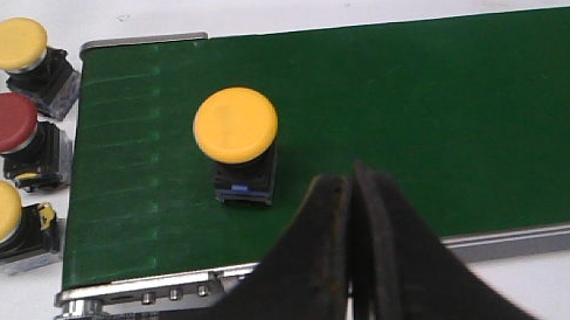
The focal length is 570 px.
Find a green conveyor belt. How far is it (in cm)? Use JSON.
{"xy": [509, 120], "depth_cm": 36.1}
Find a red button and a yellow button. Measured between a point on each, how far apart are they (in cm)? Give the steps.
Red button: at (4, 117), depth ≈ 33.4 cm
Yellow button: at (235, 126), depth ≈ 27.5 cm
Difference in the image plane ≈ 14.4 cm
Depth difference = 33.4 - 27.5 = 5.9 cm
Straight-line distance = √(difference in the image plane² + depth difference²) = √(14.4² + 5.9²) = 15.6 cm
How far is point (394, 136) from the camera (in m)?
0.352
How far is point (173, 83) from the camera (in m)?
0.360
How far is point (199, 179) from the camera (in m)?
0.329
